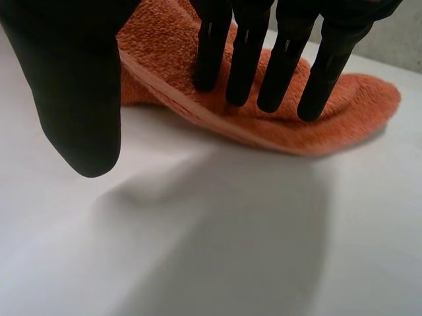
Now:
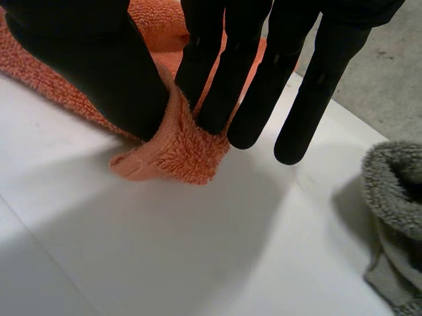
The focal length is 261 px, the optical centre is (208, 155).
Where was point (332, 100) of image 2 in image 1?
[414, 73]
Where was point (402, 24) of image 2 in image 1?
out of view
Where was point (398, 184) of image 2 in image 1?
out of view
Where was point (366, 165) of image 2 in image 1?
out of view
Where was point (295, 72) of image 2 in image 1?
[365, 57]
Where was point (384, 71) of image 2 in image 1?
out of view
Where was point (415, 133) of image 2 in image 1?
out of view
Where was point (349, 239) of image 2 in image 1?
out of view
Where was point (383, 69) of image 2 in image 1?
out of view
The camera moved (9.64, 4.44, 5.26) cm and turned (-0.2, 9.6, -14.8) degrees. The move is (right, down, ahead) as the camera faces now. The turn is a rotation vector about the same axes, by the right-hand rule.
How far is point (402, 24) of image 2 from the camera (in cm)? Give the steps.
In image 1: out of view, so can't triangulate
Estimated depth ≈ 42.8 cm
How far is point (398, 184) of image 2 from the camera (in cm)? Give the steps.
In image 1: out of view, so can't triangulate
Estimated depth ≈ 14.2 cm
